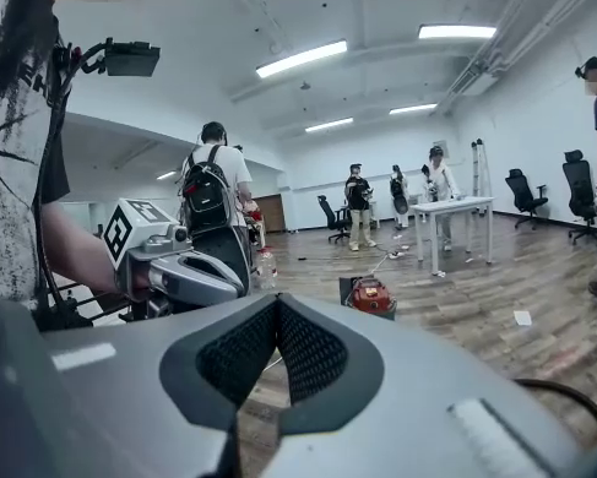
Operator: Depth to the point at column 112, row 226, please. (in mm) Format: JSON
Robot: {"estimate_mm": 154}
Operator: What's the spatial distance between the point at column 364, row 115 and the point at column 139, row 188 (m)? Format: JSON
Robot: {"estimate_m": 7.707}
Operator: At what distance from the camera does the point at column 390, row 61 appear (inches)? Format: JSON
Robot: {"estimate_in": 98.0}
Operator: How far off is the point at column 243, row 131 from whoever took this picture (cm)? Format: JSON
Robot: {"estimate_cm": 362.8}
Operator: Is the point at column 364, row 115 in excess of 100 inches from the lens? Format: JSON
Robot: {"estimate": true}
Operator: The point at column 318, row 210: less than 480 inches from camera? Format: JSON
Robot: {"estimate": true}
